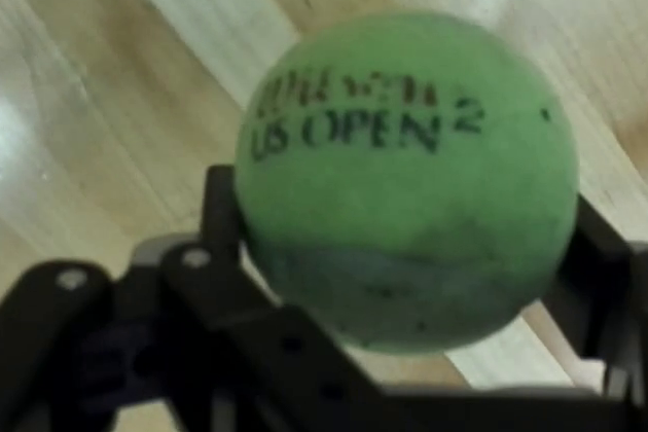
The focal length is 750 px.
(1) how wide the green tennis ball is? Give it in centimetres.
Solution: 5.9 centimeters
